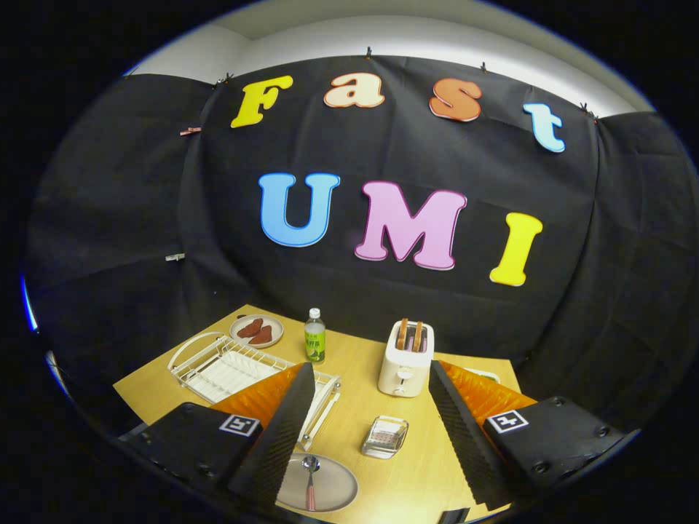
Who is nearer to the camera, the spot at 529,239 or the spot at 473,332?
the spot at 529,239
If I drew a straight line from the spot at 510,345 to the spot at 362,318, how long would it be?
~671 mm
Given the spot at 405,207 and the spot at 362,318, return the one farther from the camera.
the spot at 362,318
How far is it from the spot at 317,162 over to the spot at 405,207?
~377 mm
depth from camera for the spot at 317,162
~812 mm
